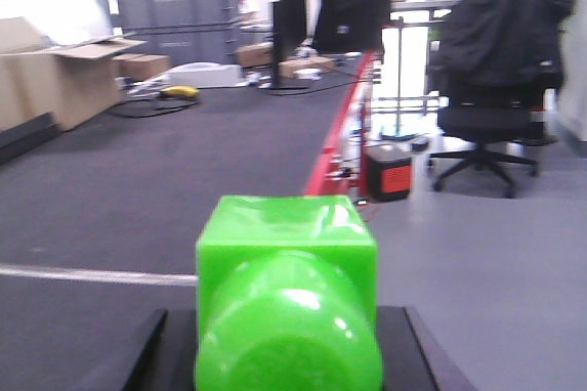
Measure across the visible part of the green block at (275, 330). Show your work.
Real size ≈ 3.2 cm
Opposite edges: (198, 330), (375, 330)
Size in the image = 375 - 198 = 177 px
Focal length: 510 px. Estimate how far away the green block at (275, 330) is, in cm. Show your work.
Distance from the camera = focal length × real size / size in the image = 510 × 3.2 / 177 = 9.2 cm
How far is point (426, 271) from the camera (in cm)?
223.5
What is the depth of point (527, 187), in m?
2.953
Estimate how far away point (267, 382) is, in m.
0.083
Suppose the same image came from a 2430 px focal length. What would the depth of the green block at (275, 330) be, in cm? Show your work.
Distance from the camera = focal length × real size / size in the image = 2430 × 3.2 / 177 = 43.9 cm
